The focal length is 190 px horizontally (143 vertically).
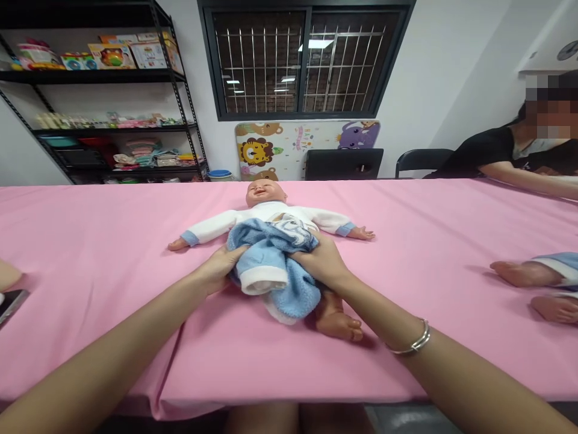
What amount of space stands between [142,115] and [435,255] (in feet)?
8.52

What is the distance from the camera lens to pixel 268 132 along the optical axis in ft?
6.45

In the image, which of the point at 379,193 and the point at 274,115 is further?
the point at 274,115

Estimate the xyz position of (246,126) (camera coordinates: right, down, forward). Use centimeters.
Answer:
(-44.0, -121.8, 191.6)

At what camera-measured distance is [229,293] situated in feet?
0.98

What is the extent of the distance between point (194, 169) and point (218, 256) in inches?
78.98

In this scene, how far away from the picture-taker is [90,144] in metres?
1.67

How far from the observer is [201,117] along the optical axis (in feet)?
6.03

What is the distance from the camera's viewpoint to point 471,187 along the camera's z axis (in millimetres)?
821

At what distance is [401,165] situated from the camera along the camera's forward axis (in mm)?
1475

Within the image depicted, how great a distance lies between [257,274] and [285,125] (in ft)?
7.37

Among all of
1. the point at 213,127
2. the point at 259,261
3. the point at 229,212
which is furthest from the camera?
the point at 213,127

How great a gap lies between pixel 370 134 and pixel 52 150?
131.51 inches

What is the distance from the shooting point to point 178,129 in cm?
174.4

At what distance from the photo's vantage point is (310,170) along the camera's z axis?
236.0 cm

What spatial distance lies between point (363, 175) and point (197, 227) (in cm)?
246.7

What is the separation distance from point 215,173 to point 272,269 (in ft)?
6.96

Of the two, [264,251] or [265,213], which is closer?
[264,251]

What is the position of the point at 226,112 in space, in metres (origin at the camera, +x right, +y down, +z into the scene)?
(-0.629, -1.387, 1.854)

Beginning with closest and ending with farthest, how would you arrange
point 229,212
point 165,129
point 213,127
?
1. point 229,212
2. point 165,129
3. point 213,127

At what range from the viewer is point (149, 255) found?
1.226 ft

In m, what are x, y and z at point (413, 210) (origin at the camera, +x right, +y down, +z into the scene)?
(0.353, -0.025, 0.610)

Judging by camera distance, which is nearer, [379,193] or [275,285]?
[275,285]
